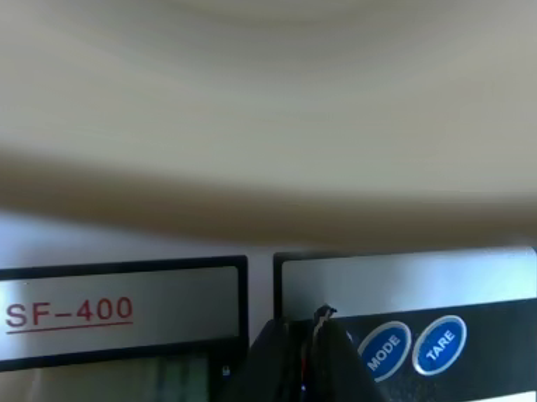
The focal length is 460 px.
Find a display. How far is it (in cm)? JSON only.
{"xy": [49, 381], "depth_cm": 8.6}
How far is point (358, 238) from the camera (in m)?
0.105
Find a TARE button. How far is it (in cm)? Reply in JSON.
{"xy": [442, 343], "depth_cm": 10.6}
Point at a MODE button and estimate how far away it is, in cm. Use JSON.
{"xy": [383, 348], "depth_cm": 10.3}
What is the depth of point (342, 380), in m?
0.067
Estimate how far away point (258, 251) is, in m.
0.095
